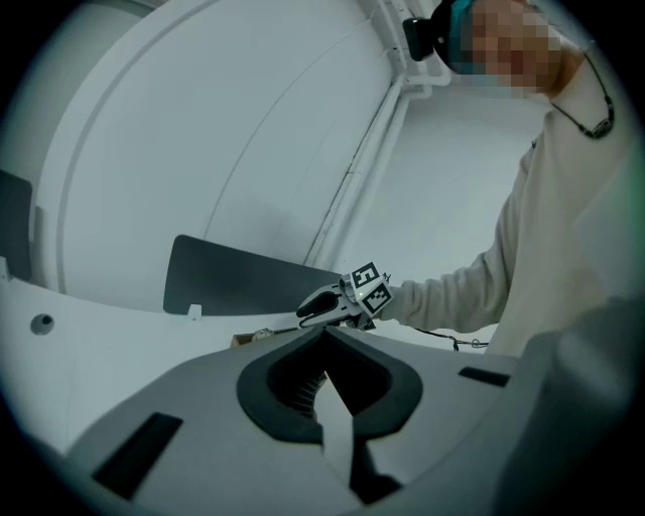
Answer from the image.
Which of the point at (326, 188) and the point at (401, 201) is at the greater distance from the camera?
I think the point at (401, 201).
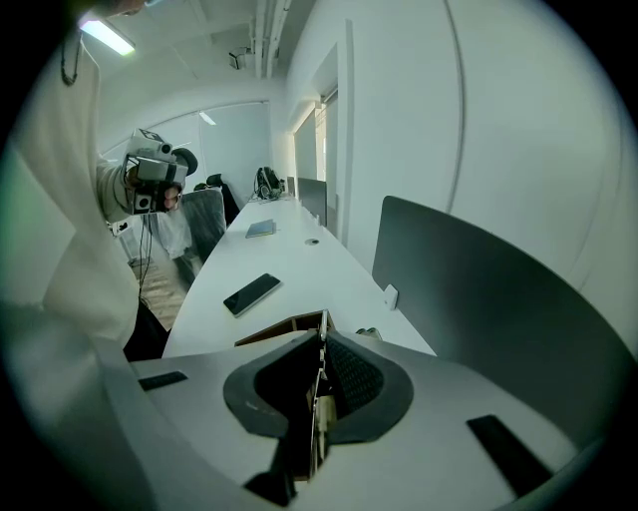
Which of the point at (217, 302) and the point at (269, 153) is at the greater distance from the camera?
I think the point at (269, 153).
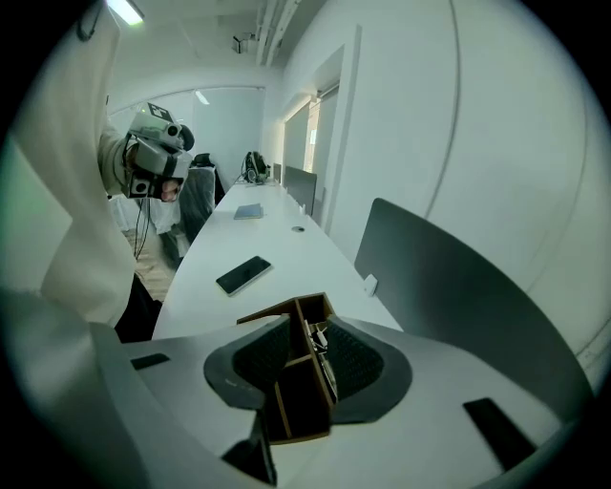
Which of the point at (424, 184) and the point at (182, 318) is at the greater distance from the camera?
I think the point at (424, 184).
